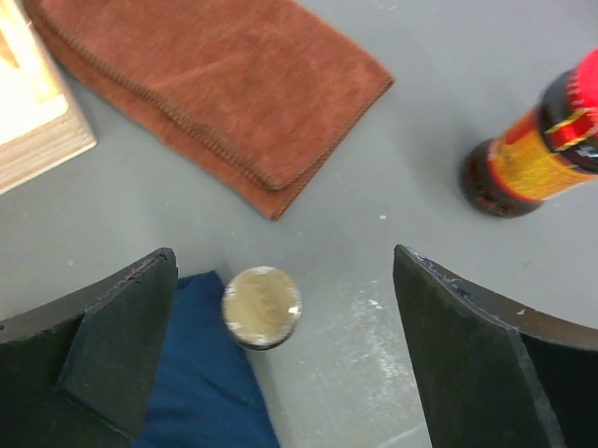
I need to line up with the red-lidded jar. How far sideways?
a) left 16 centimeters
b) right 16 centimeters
b) right 16 centimeters
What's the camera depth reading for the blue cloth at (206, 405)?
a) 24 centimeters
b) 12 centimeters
a) 24 centimeters
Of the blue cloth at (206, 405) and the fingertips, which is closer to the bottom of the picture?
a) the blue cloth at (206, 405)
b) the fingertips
a) the blue cloth at (206, 405)
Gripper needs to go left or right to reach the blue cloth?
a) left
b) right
a) left
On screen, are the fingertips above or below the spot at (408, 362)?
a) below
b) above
b) above
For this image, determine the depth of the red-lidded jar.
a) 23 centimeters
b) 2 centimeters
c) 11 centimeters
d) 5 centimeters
a) 23 centimeters
